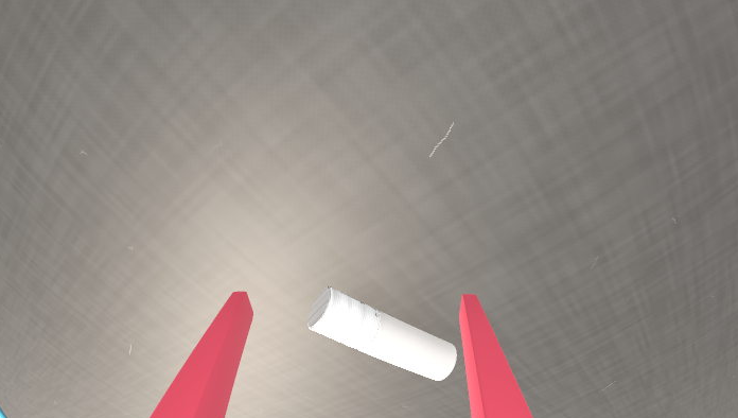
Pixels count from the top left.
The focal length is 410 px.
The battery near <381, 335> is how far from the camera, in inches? I'd estimate 4.7 in.
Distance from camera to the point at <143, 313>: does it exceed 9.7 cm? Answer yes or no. Yes
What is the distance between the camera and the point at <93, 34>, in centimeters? Roughly 8.0 cm.
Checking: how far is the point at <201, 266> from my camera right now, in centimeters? That's 12.2 cm.
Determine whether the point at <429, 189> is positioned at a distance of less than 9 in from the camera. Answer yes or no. Yes
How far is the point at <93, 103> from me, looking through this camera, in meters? The depth is 0.091 m.
